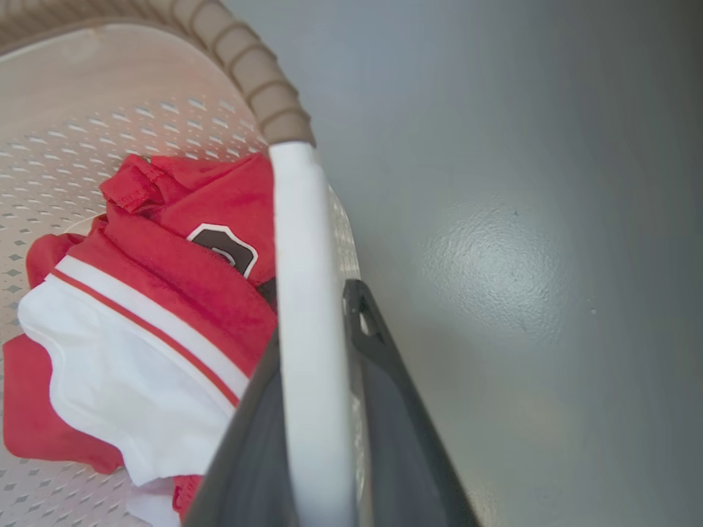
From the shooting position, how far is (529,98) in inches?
7.84

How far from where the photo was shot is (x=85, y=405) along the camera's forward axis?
0.155m

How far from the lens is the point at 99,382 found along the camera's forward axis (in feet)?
0.500

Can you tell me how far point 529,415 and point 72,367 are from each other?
236 mm

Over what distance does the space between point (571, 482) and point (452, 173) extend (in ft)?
0.581

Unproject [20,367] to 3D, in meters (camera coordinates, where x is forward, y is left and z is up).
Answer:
(0.179, 0.185, -0.058)

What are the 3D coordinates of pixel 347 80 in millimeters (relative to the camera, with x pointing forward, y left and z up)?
(217, 2, 111)

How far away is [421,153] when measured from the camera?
21.0cm

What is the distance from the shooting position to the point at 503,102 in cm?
20.2

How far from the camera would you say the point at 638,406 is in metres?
0.192

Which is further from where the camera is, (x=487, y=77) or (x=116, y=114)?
(x=487, y=77)

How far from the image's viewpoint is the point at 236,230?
6.41 inches

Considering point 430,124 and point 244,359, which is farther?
point 430,124

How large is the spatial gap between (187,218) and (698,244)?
24.8 centimetres

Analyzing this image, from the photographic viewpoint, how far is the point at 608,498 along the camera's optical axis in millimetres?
193

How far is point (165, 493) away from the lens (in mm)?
177

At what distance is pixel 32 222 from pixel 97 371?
10.6 cm

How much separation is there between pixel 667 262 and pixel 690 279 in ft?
0.044

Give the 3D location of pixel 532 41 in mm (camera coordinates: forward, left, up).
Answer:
(198, -97, 119)

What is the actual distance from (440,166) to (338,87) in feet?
0.259

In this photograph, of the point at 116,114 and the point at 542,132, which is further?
the point at 542,132
